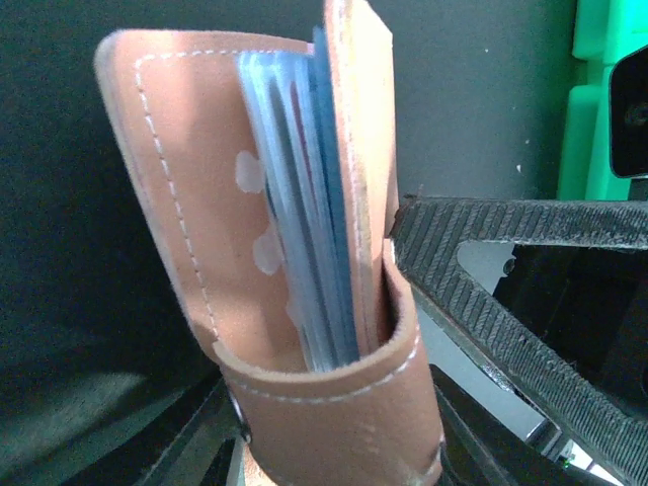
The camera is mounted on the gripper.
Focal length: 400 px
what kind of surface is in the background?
a plain, dark, flat surface

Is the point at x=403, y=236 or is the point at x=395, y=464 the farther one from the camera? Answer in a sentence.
Looking at the point at x=403, y=236 and the point at x=395, y=464, the one further back is the point at x=403, y=236.

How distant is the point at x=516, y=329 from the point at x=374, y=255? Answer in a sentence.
The point at x=516, y=329 lies at a distance from the point at x=374, y=255 of about 4.1 cm.

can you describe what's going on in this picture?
a tan wallet-like holder with white stitching is held up close to the camera by dark, ribbed gripper fingers, with a stack of clear and blue cards or sleeves tucked inside it. behind it is a dark flat surface, and there's something bright green with a black object in front of it at the upper right.

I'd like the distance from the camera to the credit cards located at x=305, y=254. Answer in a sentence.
The photo places the credit cards located at x=305, y=254 at a depth of 6.6 cm.

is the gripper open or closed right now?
it looks partly closed, with its dark fingers around something.

